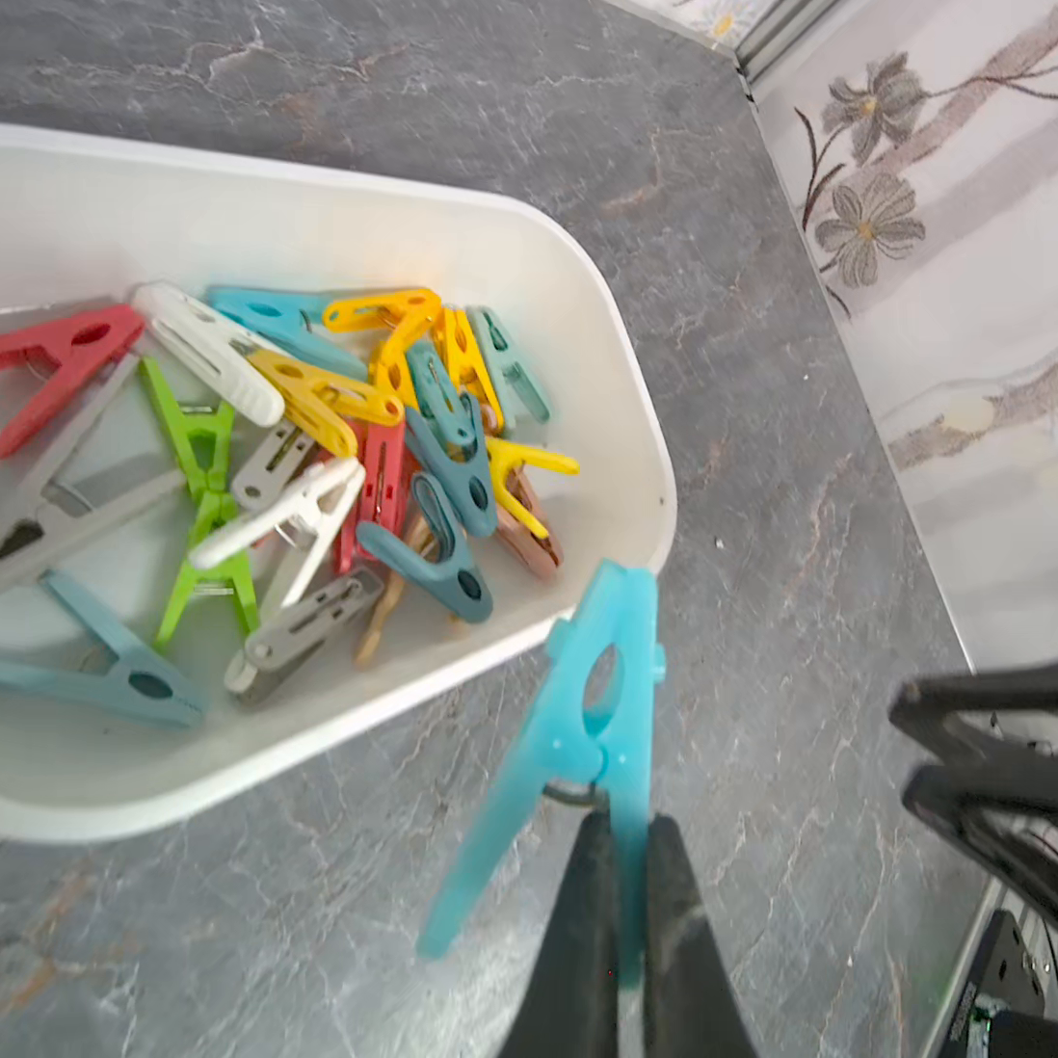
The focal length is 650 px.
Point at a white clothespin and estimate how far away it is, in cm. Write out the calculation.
Position in the image: (197, 332)
Edges: (144, 284), (283, 406)
Size in pixels = √((283 − 144)² + (406 − 284)²) = 185 px
Physical size ≈ 5.8 cm
Distance from the camera = focal length × physical size / size in pixels = 650 × 5.8 / 185 = 20.4 cm
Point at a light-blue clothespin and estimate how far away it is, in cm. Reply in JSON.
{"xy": [145, 690], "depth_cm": 18.9}
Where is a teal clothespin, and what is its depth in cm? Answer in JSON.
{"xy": [447, 578], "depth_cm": 23.9}
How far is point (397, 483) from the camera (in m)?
0.24
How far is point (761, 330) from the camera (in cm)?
51.3
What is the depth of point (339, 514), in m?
0.22
